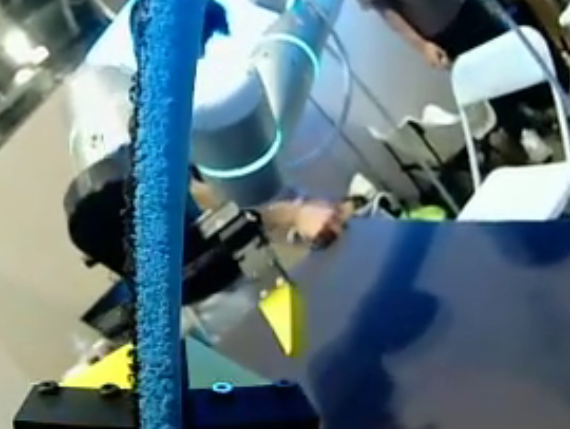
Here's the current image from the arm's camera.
Question: Between the insole at <182, 56> and the spot at pixel <509, 368>, what's the distance in centimeters? A rough figure will do.
Answer: Estimated: 44 cm.

Question: Please tell me the depth of the insole at <182, 56> as seen from the camera. Use centimeters. A rough figure will do.
Answer: Approximately 5 cm.

Question: From the camera, how far is the spot at pixel <435, 180> in centimeters? A rough figure will do.
Answer: 204 cm from the camera.

Question: For this image, determine the depth of the spot at pixel <125, 170>. Use centimeters. A rough figure will do.
Answer: The depth is 25 cm.

